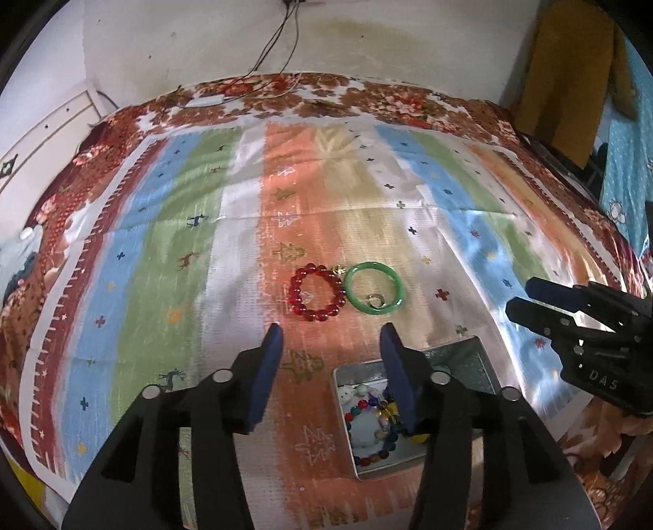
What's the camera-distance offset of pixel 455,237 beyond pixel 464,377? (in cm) 18 cm.
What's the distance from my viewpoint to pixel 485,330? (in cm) 27 cm.
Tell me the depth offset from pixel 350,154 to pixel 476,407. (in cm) -46 cm.
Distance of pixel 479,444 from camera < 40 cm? Yes.
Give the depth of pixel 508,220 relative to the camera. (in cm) 45 cm.
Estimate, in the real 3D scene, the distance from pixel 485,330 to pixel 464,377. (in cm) 9 cm.
